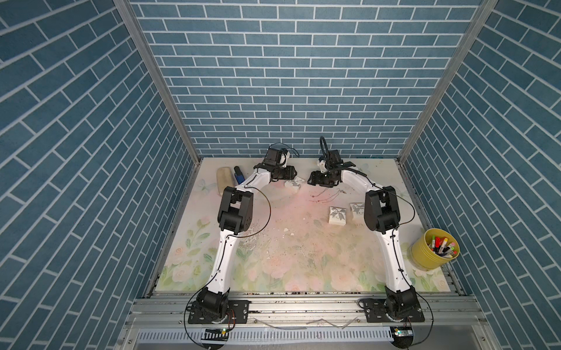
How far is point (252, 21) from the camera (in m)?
0.754
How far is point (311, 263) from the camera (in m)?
0.866
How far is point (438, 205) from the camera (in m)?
0.974
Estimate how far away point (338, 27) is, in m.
0.768
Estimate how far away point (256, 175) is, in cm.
77.3
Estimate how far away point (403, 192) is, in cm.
110.6
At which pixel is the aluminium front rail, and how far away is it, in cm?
(278, 321), 74.5 cm
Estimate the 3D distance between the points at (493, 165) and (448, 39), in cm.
49.5
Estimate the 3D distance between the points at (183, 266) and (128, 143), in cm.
50.3
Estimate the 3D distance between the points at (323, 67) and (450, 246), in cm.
83.6
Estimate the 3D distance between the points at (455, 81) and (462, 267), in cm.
75.2
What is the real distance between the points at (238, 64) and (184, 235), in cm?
76.1
